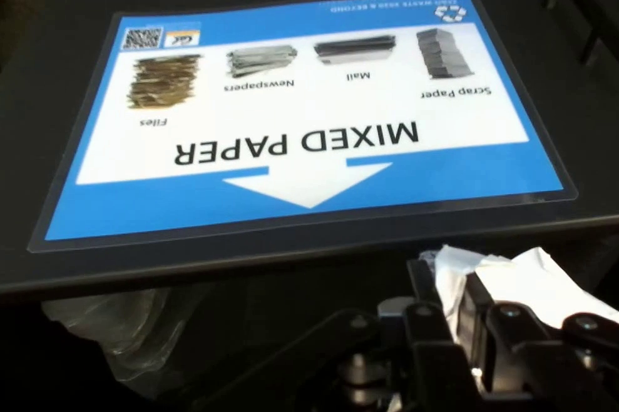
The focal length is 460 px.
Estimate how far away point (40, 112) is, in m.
0.30
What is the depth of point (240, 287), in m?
0.60
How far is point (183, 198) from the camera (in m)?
0.25
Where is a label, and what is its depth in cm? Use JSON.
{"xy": [326, 107], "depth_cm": 29.4}
